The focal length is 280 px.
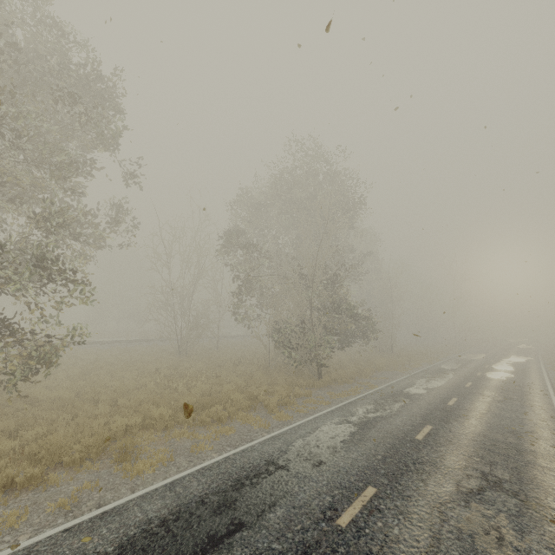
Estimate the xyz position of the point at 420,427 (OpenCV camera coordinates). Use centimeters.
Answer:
(490, 517, 954)

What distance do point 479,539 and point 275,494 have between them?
3.62m

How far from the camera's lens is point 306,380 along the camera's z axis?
16.1 m

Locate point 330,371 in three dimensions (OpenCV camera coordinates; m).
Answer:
(3.80, 6.71, 19.78)

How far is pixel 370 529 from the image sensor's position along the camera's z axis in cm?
484

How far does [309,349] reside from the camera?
17000mm

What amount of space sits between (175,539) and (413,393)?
13.1m

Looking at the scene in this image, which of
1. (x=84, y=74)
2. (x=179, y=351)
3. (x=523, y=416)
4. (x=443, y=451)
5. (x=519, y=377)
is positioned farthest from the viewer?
(x=179, y=351)

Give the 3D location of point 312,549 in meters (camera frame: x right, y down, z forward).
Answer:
(0.55, 4.29, 4.38)

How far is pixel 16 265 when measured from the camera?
12.0 meters

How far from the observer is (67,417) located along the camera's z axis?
9875 mm

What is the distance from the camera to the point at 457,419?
10.5 metres

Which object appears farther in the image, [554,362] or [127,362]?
[554,362]

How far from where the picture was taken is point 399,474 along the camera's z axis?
659 centimetres

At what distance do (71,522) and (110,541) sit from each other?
3.56 ft

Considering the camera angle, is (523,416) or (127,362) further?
(127,362)

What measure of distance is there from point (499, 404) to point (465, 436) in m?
5.65

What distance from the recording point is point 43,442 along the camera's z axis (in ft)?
22.7

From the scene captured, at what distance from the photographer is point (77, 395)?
43.7 ft

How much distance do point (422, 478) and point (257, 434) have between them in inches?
195

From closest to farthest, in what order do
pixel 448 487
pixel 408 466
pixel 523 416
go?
pixel 448 487 < pixel 408 466 < pixel 523 416

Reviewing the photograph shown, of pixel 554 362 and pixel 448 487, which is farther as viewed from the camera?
pixel 554 362
